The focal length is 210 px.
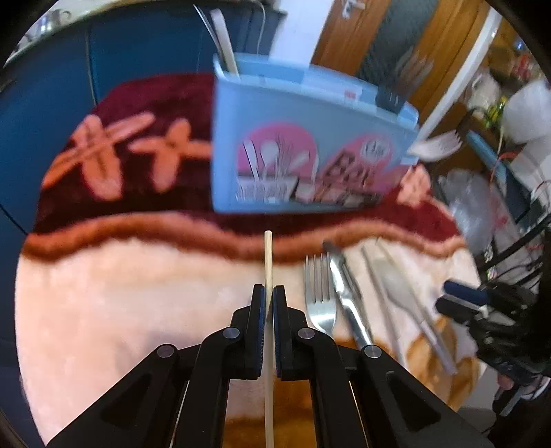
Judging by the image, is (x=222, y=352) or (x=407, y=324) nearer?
(x=222, y=352)

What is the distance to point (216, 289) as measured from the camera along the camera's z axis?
0.13m

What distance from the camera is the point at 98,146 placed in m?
0.17

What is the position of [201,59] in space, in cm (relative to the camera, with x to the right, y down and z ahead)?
(-28.7, -72.9, 62.1)

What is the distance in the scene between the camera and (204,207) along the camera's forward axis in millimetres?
167

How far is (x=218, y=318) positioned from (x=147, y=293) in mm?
51

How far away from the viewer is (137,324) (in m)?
0.11

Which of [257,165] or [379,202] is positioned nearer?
[257,165]

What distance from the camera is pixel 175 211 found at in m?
0.16

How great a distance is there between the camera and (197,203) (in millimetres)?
168

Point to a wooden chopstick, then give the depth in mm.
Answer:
[267, 254], 142 mm

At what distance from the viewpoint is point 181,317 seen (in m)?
0.12

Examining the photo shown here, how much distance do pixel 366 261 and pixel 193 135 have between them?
215 millimetres

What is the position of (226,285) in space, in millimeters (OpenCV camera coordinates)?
(-30, 33, 137)

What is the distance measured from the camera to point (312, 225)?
0.590 feet

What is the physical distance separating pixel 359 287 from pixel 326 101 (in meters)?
0.14

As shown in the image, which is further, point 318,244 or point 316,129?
point 318,244

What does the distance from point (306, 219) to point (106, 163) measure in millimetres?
208
